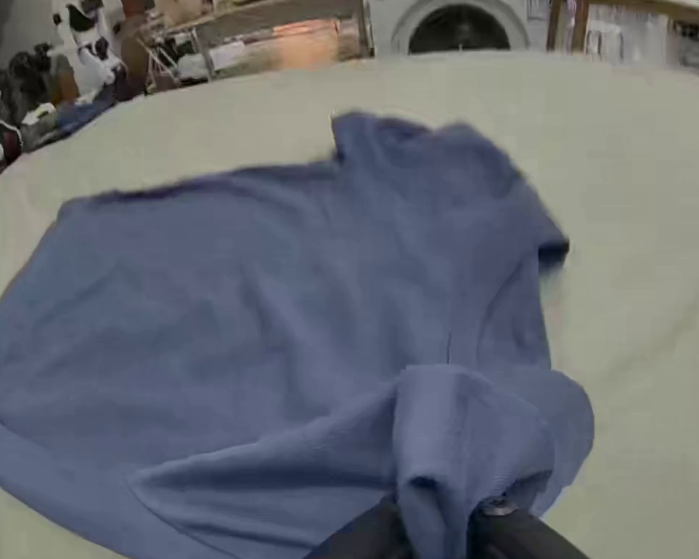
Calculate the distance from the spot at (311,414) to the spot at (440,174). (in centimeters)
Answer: roughly 26.4 cm
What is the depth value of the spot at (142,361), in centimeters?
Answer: roughly 30.9 cm
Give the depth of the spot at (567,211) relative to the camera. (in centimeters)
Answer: roughly 34.6 cm
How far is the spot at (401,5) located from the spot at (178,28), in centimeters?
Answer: roughly 90.1 cm
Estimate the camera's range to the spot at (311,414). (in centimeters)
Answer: roughly 24.1 cm
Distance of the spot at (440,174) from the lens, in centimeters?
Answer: roughly 39.2 cm
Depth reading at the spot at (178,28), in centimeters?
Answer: roughly 141.3 cm
